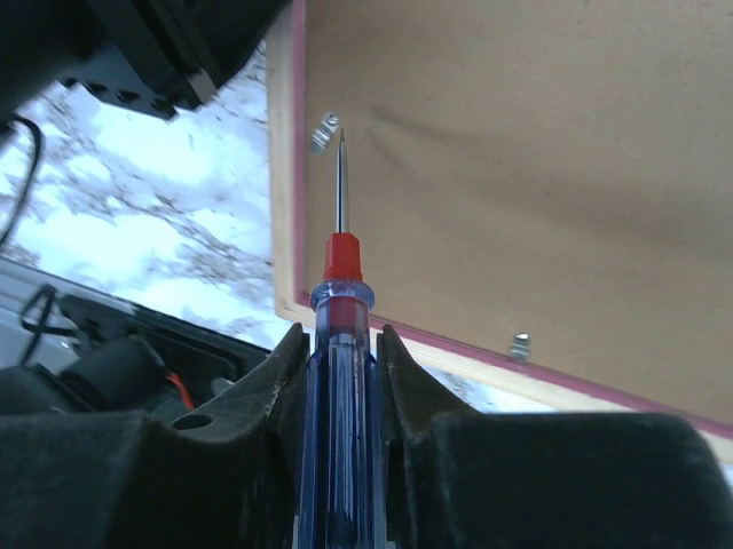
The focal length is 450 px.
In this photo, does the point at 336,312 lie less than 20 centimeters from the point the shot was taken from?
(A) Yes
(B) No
A
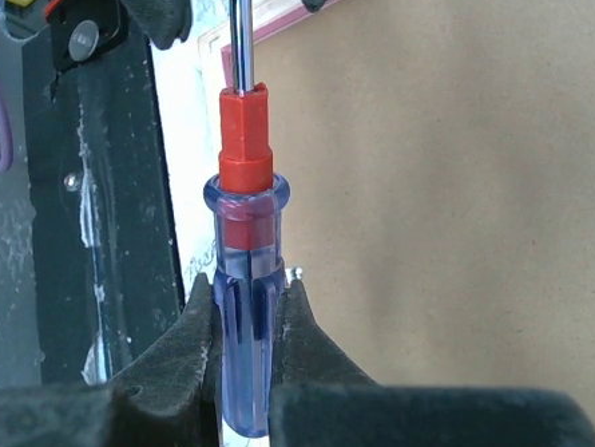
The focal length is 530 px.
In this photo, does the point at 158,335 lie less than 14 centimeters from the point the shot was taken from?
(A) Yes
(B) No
B
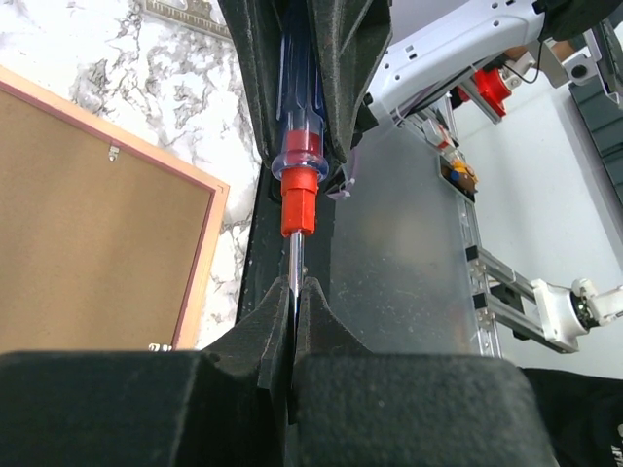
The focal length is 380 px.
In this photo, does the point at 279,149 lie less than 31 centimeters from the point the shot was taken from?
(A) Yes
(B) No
A
